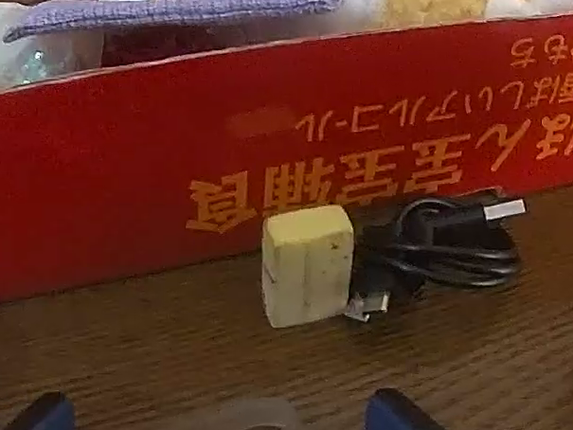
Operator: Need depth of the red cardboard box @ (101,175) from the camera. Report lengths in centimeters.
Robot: 17.8cm.
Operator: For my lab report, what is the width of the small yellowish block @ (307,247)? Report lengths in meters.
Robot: 0.023m.
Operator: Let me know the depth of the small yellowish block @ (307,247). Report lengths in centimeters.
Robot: 17.3cm.
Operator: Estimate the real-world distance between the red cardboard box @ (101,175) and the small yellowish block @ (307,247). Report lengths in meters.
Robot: 0.055m.
